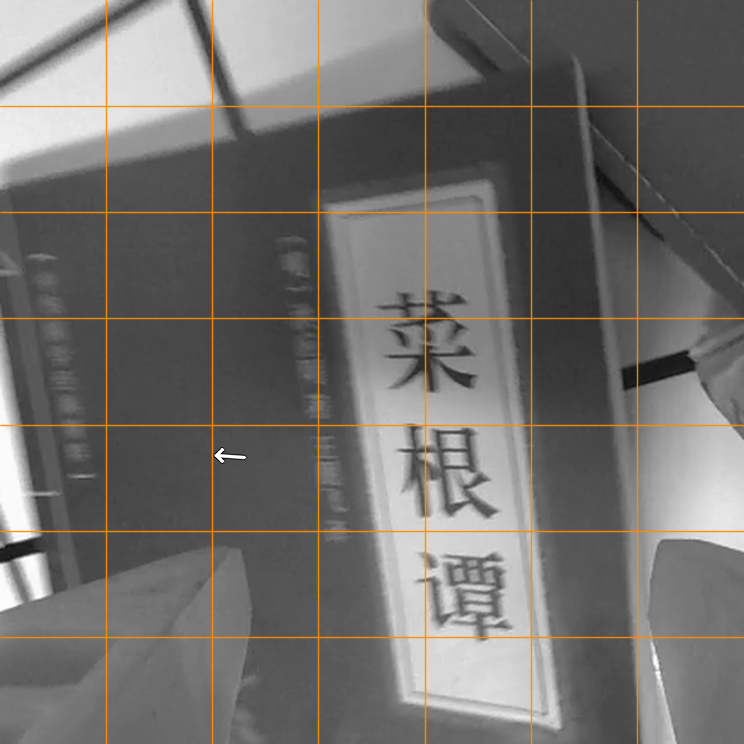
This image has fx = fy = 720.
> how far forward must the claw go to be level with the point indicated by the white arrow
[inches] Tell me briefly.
Approx. 1.7 in.
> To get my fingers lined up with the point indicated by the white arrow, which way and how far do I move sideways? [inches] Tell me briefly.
Should be 1.7 in left.
